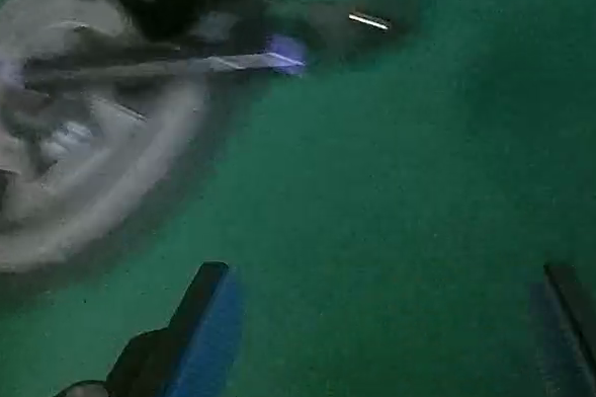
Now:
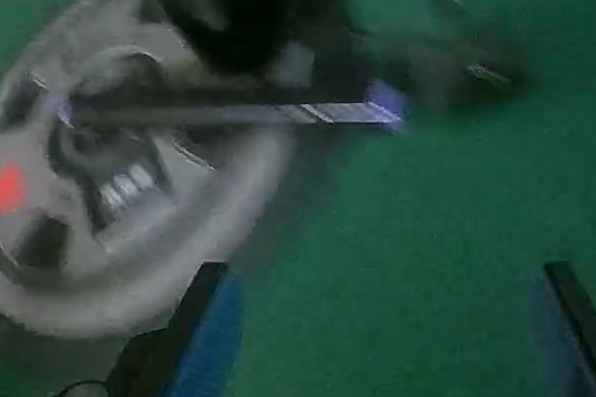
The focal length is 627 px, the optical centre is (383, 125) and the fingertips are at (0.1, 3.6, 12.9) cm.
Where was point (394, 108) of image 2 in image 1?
[297, 57]
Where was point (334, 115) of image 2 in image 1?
[245, 64]
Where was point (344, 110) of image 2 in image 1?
[254, 59]
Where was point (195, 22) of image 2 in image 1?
out of view
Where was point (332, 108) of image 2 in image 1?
[244, 58]
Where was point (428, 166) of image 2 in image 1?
[328, 108]
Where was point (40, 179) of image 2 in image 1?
out of view
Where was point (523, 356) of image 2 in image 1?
[428, 294]
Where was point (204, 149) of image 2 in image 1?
[134, 101]
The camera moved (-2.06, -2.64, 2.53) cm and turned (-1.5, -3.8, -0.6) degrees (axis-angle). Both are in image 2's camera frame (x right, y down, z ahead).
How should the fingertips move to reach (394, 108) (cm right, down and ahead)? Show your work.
Same point in image 1: (297, 57)
Lens distortion: small
Without the rotation = (297, 57) rotated by (1.5, 3.8, 0.6) degrees = (340, 40)
Disparity in y = 40 - 108 = -68 px
Pixels from centre = 40 - 125 = -85 px
Depth = (focal length * move down - pixels from centre * move ahead) / disparity = (627 * (-2.64) - (-85) * 2.53) / (-68) = (-1655.28 - (-215.05)) / (-68) = -1440.23 / (-68) = 21.2 cm
Right of the camera = (x - centre x) * depth / focal length = (394 - 383) * 21.2 / 627 = 0.4 cm
Down from the camera = (y - centre y) * depth / focal length = (108 - 125) * 21.2 / 627 = -0.6 cm
From the fingertips = (right, down, depth) - fingertips = (0.4, -0.6, 21.2) - (0.1, 3.6, 12.9) = (0.3, -4.2, 8.3) cm
Between the fingers? no
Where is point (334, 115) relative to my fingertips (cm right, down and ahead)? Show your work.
Same point in image 1: (245, 64)
Lens distortion: small
Without the rotation = (245, 64) rotated by (1.5, 3.8, 0.6) degrees = (288, 47)
Disparity in y = 47 - 115 = -68 px
Pixels from centre = 47 - 125 = -78 px
Depth = (focal length * move down - pixels from centre * move ahead) / disparity = (627 * (-2.64) - (-78) * 2.53) / (-68) = (-1655.28 - (-197.34)) / (-68) = -1457.94 / (-68) = 21.4 cm
Right of the camera = (x - centre x) * depth / focal length = (334 - 383) * 21.4 / 627 = -1.7 cm
Down from the camera = (y - centre y) * depth / focal length = (115 - 125) * 21.4 / 627 = -0.3 cm
From the fingertips = (right, down, depth) - fingertips = (-1.7, -0.3, 21.4) - (0.1, 3.6, 12.9) = (-1.8, -3.9, 8.5) cm
Between the fingers? no
